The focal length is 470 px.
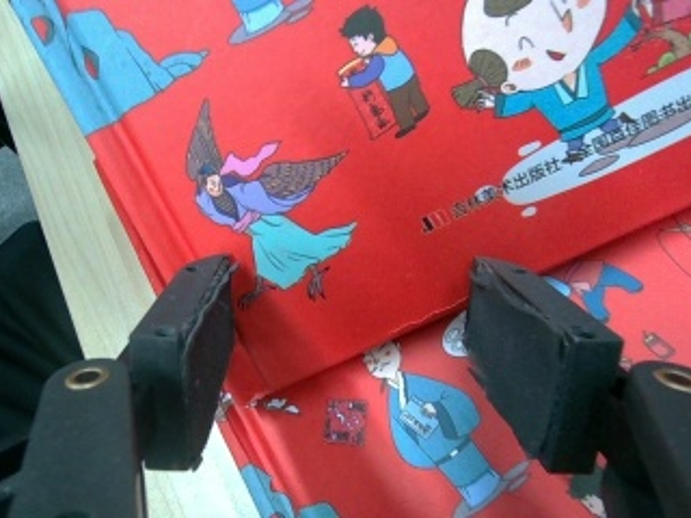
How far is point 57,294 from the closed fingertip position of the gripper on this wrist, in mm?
201

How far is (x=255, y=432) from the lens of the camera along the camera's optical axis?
0.348 feet

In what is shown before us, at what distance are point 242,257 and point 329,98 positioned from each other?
0.041m

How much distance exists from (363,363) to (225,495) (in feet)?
0.184

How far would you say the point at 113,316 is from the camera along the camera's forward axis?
0.545 feet

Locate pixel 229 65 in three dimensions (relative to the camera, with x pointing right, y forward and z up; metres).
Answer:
(-0.026, 0.104, 0.044)

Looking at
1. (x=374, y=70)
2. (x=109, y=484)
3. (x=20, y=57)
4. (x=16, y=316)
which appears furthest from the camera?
(x=20, y=57)

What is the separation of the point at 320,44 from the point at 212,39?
0.081 feet

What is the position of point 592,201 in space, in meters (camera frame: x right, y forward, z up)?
(0.055, 0.108, 0.013)

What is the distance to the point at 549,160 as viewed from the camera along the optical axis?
107 mm

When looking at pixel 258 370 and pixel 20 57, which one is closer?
pixel 258 370

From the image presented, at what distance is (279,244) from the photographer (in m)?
0.108

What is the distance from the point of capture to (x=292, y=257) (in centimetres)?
10.8

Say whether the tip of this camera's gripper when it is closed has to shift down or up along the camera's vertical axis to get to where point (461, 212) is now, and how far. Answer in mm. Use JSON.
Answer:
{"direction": "up", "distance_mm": 19}

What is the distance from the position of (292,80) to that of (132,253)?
110 mm

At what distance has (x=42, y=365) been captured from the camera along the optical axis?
223mm

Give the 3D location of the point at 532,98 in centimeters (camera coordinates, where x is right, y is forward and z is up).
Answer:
(4.0, 10.5, 3.5)

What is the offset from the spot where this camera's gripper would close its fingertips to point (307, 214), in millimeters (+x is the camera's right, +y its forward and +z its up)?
(-8, -6, 18)

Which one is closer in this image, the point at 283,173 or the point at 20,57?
the point at 283,173

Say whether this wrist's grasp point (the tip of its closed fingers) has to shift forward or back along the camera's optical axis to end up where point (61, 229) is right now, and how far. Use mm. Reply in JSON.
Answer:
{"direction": "forward", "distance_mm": 83}

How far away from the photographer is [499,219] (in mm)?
107

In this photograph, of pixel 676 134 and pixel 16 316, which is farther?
pixel 16 316

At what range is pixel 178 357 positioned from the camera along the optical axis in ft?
0.218

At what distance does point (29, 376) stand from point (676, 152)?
269 mm

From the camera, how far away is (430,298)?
0.107 m

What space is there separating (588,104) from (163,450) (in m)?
0.108

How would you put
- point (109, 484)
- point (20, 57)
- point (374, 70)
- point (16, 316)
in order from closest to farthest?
point (109, 484)
point (374, 70)
point (16, 316)
point (20, 57)
